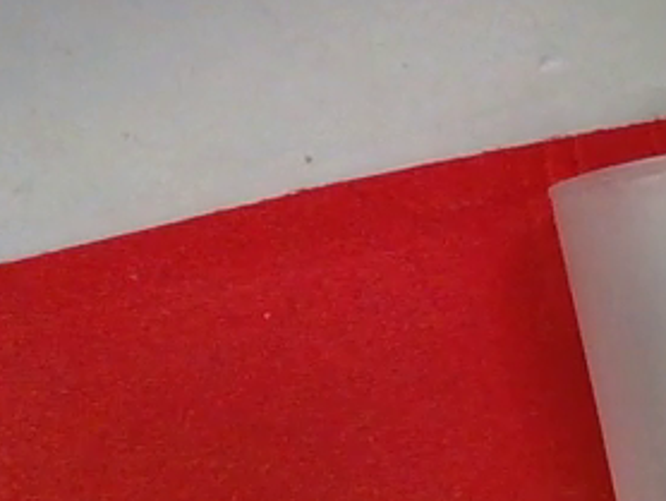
Not the pixel distance, the real one: how far is pixel (x=604, y=471) from pixel (x=283, y=348)? Tell me briefly.

About 38mm.

Tell me the distance from the camera to pixel (x=283, y=348). Tell me briefly.

Depth: 99mm.

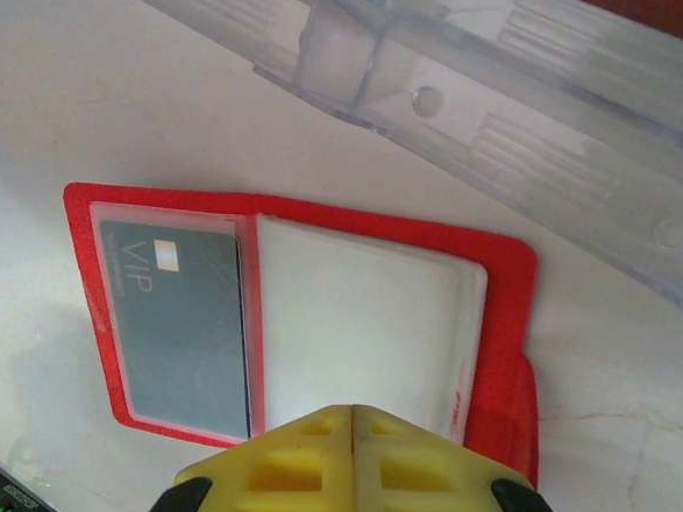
Not the pixel distance, the real one: how far is pixel (x=666, y=461) from pixel (x=12, y=426)? Tell me briefly.

About 414mm.

Tell me the distance from the camera to pixel (x=661, y=364). Tell me briefly.

Depth: 102mm.

